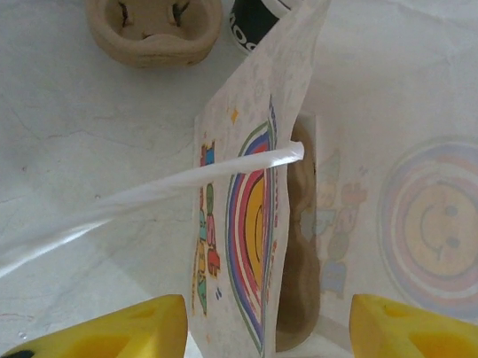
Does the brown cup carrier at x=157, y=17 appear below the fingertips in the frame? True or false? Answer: False.
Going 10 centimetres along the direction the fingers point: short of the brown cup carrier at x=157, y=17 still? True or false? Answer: True.
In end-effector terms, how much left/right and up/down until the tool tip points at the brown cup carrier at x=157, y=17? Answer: 9.8 centimetres to the left, 6.9 centimetres up.
